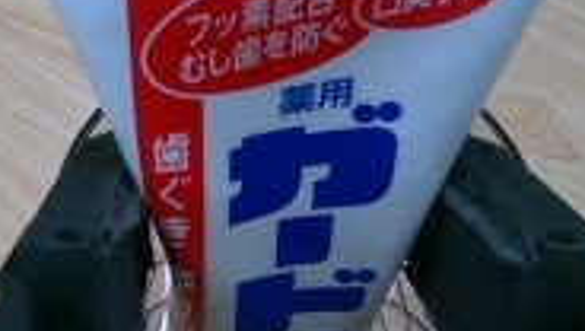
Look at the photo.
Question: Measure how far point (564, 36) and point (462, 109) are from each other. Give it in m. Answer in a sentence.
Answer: Going straight from point (564, 36) to point (462, 109) covers 0.224 m.

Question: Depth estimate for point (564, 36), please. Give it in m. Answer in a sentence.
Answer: Looking through the camera, point (564, 36) is about 0.277 m away.

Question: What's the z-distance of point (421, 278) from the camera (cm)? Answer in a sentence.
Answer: Looking through the camera, point (421, 278) is about 9.8 cm away.

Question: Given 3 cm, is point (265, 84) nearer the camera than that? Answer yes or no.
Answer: no

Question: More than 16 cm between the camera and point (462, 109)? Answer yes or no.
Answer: no

